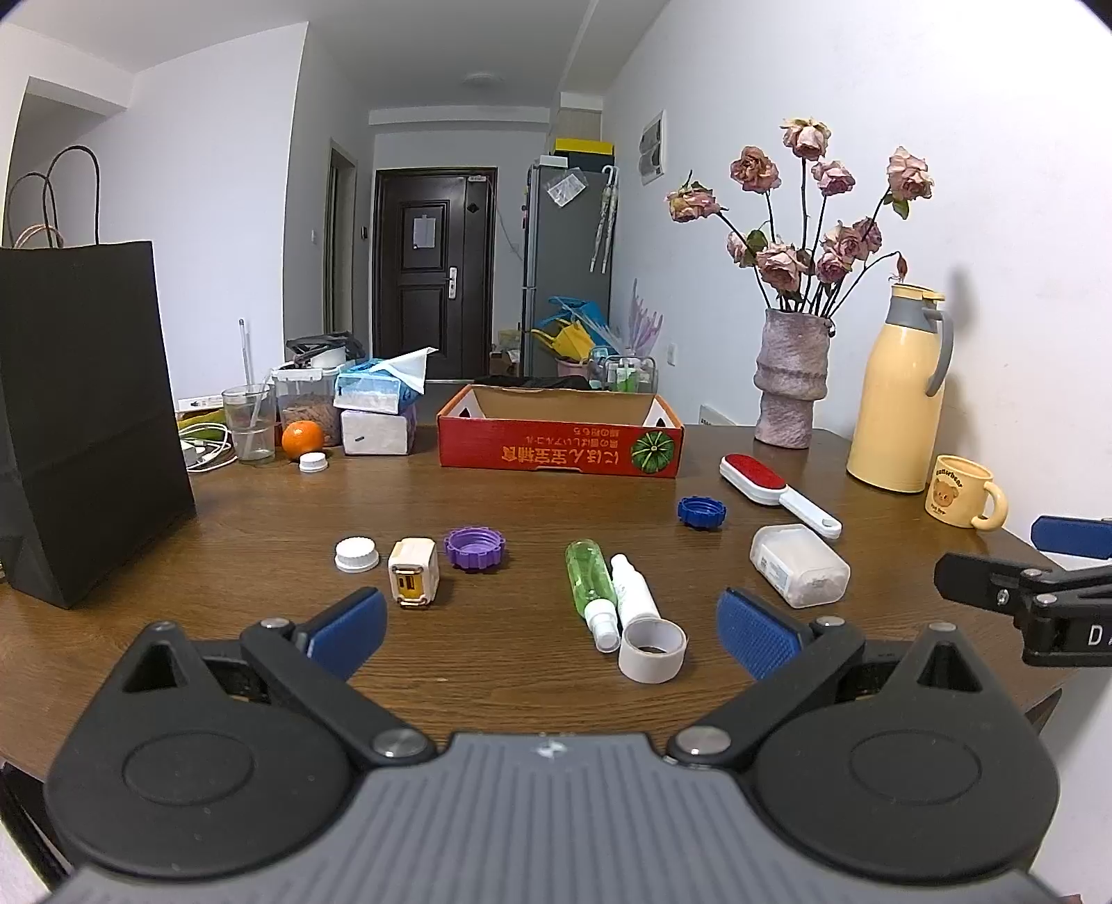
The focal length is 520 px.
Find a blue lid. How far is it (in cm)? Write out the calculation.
Location: (702, 512)
Opposite edges: (677, 513), (726, 513)
Span in pixels = 726 − 677 = 49 px
Actual span ≈ 5.5 cm
Distance from the camera = focal length × actual span ÷ span in pixels = 520 × 5.5 ÷ 49 = 58.4 cm
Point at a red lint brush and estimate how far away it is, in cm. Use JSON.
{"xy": [771, 489], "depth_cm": 61.0}
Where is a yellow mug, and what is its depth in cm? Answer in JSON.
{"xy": [962, 489], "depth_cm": 54.8}
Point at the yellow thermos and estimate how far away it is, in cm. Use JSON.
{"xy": [900, 396], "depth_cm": 64.2}
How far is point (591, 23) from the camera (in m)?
2.203
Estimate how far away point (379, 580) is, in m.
0.432
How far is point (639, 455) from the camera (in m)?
0.693
